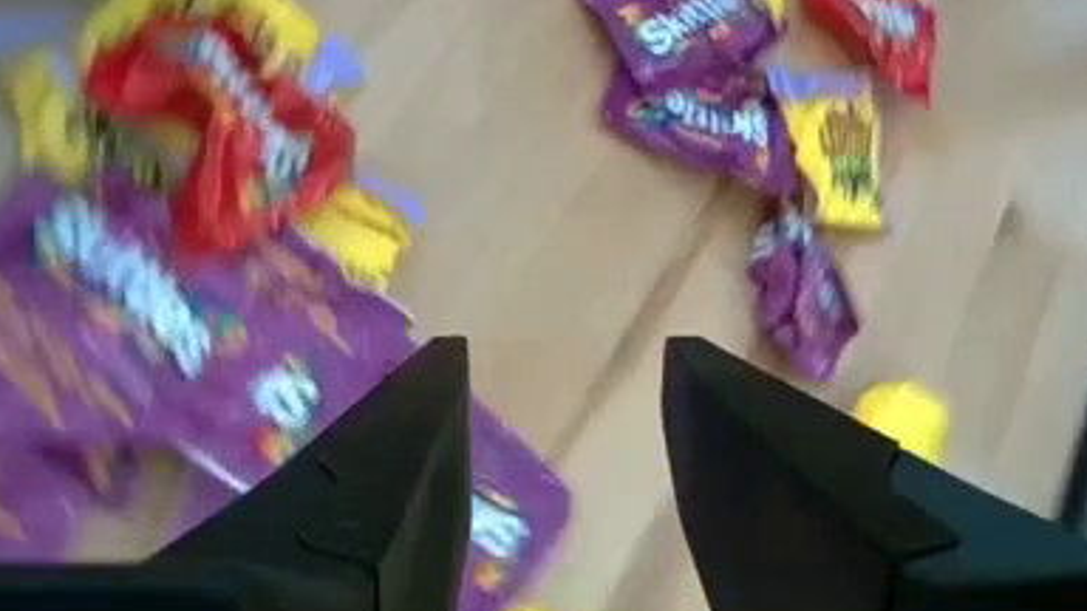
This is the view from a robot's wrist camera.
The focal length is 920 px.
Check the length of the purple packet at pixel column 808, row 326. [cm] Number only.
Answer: 6.4
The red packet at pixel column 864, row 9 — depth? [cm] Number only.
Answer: 42.7
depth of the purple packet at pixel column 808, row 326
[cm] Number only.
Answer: 36.6
